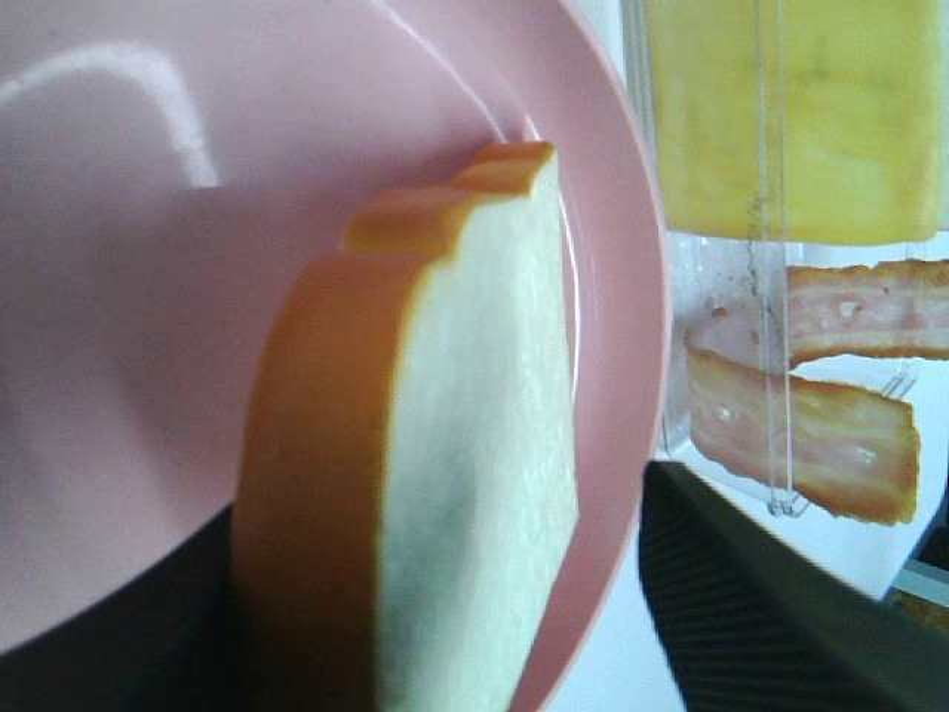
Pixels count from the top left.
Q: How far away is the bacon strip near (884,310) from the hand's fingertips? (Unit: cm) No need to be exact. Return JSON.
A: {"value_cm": 28}
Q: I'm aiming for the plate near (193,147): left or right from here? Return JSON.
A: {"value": "left"}
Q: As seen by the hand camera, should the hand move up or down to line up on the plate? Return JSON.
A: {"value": "up"}
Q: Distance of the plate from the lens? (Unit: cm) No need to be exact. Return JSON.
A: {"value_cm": 14}
